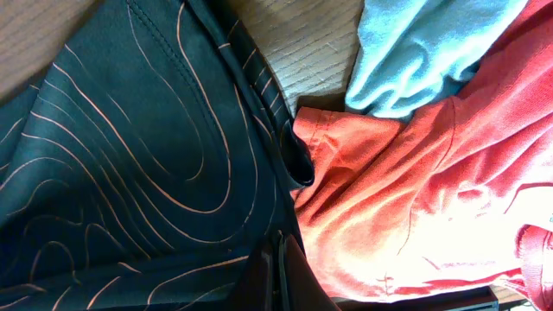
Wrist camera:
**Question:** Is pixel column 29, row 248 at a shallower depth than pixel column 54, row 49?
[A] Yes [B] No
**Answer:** B

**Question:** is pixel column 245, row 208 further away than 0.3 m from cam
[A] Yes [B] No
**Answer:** B

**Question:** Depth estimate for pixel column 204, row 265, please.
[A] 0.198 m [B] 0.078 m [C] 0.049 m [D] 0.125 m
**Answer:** A

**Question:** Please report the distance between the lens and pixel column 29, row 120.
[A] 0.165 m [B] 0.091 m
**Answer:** A

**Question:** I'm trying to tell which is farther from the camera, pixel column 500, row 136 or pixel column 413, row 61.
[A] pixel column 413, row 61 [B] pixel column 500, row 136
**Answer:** B

